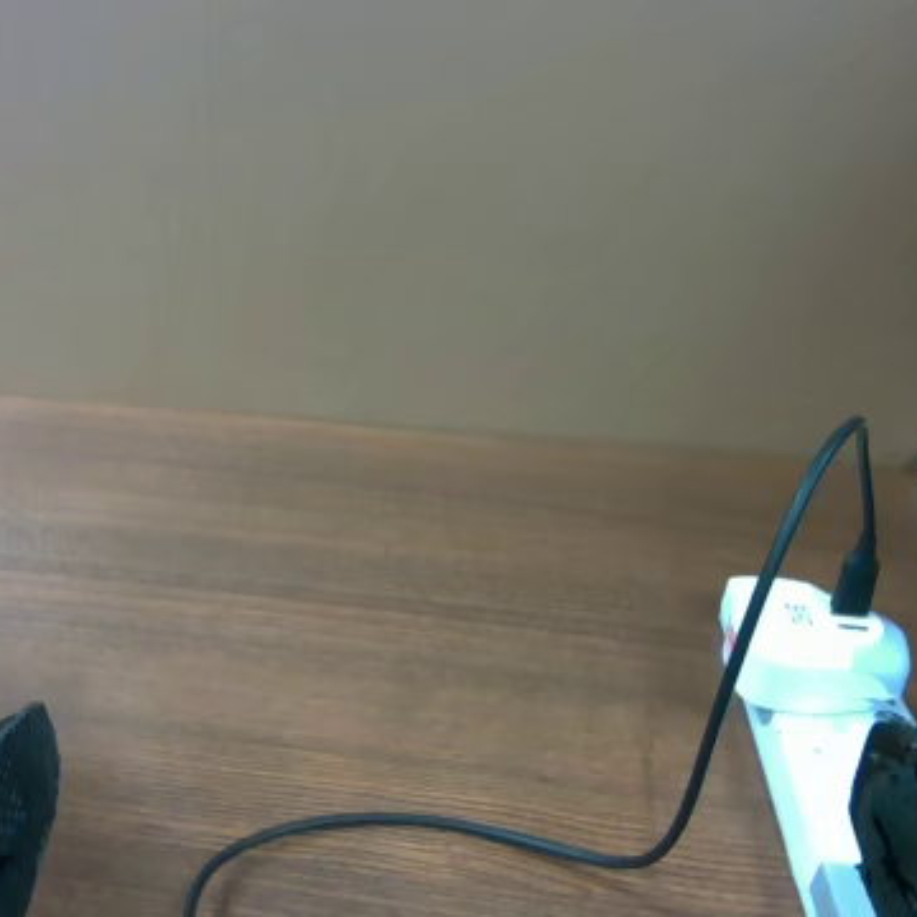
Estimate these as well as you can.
Should the hand be moved left or right to match up with the socket @ 811,668?
The lateral correction needed for the socket @ 811,668 is to the right.

The socket @ 811,668: how far in front of the fingers, along the direction the hand points? (in inches) Round it.
The fingertips would draw level with the socket @ 811,668 after a forward move of 8 inches.

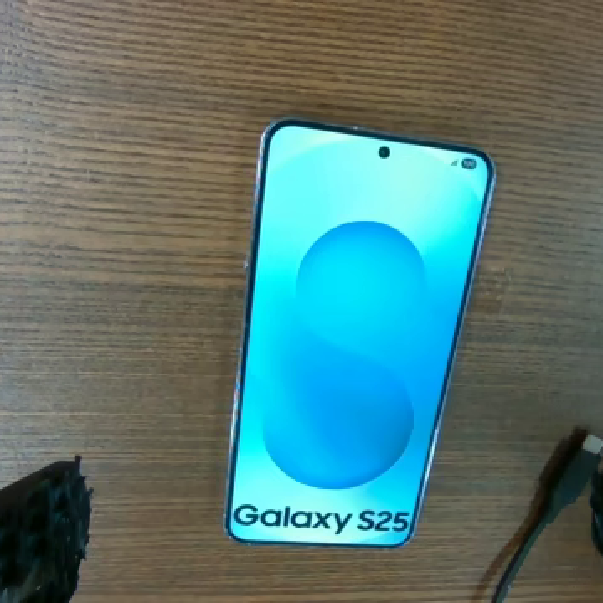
The phone @ 359,344: how far in front of the fingers, along the direction the hand points? (in inches) Round it.
The fingertips would draw level with the phone @ 359,344 after a forward move of 3 inches.

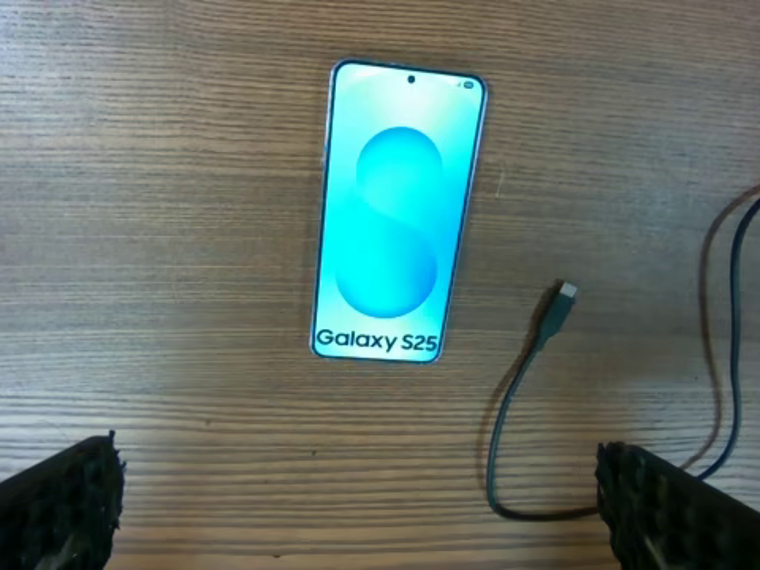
The phone @ 398,214: how far in front of the fingers, along the direction the hand points? (in inches) Round it.
The fingertips would draw level with the phone @ 398,214 after a forward move of 7 inches.

